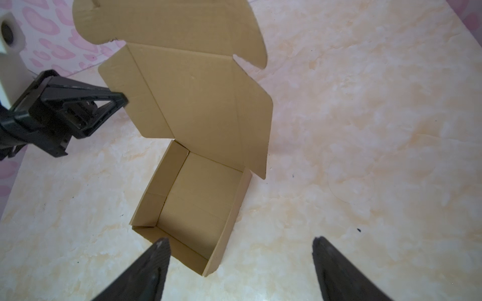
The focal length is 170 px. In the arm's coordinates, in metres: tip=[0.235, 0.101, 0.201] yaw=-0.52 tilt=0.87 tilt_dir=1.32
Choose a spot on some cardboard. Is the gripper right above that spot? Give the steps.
Cardboard: at (196, 100)
Where the gripper would land: (274, 229)
Error right in the image ~ -0.061 m
Error up in the image ~ 0.132 m
Image right, in the arm's axes = (cos(yaw), sin(yaw)) = (cos(-0.52), sin(-0.52)) = (0.868, -0.497)
Image up, in the arm's axes = (-sin(yaw), cos(yaw)) = (0.497, 0.868)
Move = error right * image right + error up * image up = -0.061 * (0.868, -0.497) + 0.132 * (0.497, 0.868) = (0.013, 0.145) m
Target = tip + move = (0.235, 0.101) + (0.013, 0.145) = (0.248, 0.246) m
Distance to move = sqrt(0.013**2 + 0.145**2) = 0.146 m
Lined up (within 0.02 m)? 0.146 >= 0.02, so no
